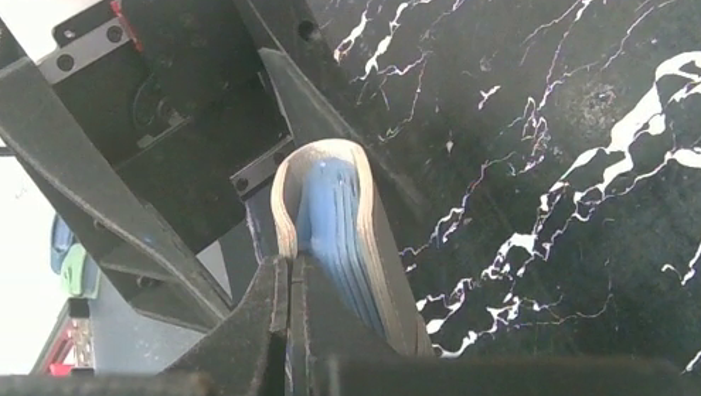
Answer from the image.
**Is the credit cards at (330, 211) more than 300mm from where the picture was taken? True or false?**
false

**What is the Euclidean distance between the card holder at (391, 268) and the credit cards at (330, 211)?**
about 20mm

**what's the real distance the spot at (238, 30) to the spot at (142, 284)**
about 102mm

**Would you say the spot at (142, 284) sits under 350mm away from the camera? True or false?**
true

**What is the distance between the camera and the spot at (647, 88)?**
about 264mm

**Say how far the spot at (358, 12) is from the spot at (671, 84).**
about 232mm

**the depth at the spot at (671, 84)?**
about 256mm

